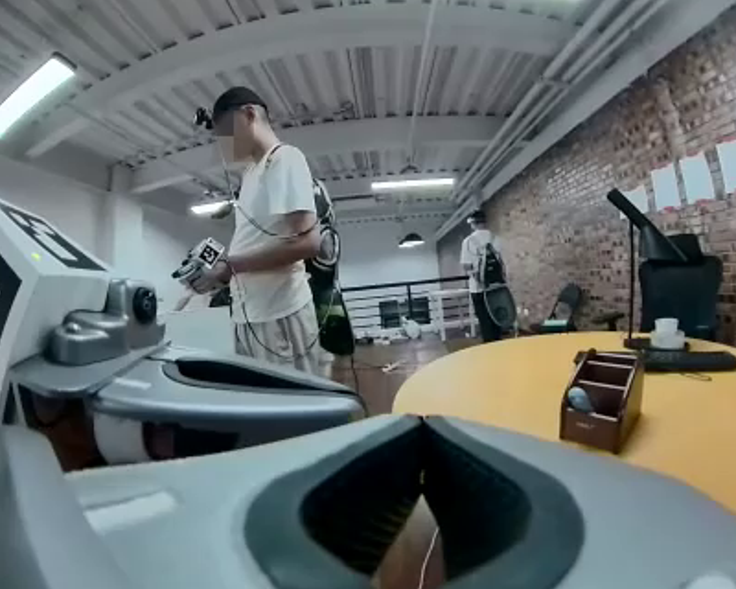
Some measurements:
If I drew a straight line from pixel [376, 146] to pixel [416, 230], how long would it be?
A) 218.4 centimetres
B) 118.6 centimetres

A)

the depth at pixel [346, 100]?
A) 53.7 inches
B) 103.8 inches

B)

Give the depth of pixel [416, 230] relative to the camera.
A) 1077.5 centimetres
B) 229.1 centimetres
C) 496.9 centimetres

C)

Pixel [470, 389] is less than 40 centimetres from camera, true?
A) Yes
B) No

B)

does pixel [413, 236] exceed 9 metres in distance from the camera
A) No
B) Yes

A)

